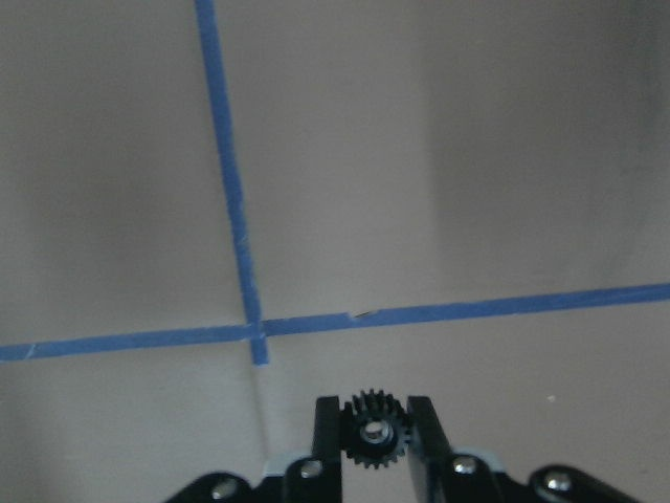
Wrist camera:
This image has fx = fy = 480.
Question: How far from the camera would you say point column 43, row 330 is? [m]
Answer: 0.289 metres.

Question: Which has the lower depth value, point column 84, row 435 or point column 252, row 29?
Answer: Point column 252, row 29.

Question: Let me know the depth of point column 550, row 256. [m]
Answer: 0.265 metres.

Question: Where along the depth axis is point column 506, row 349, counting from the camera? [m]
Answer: 0.276 metres.

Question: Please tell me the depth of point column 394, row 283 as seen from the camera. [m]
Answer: 0.272 metres.

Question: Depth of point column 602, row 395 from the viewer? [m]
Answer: 0.278 metres.

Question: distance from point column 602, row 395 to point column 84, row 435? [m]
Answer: 0.313 metres.

